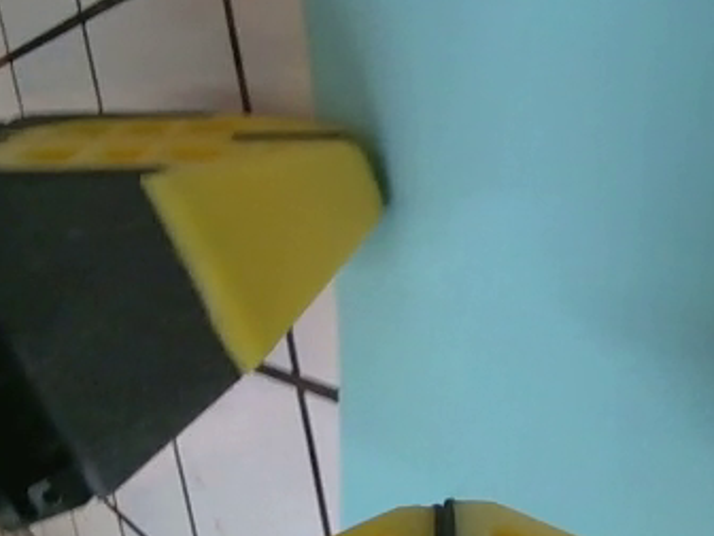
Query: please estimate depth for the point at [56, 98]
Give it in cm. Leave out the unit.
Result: 30.7
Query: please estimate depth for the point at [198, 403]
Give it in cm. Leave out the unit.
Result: 13.8
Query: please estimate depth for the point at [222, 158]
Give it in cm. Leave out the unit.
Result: 13.5
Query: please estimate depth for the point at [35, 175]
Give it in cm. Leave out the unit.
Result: 12.6
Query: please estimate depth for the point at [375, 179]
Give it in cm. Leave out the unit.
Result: 15.4
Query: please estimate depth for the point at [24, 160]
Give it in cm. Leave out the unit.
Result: 13.4
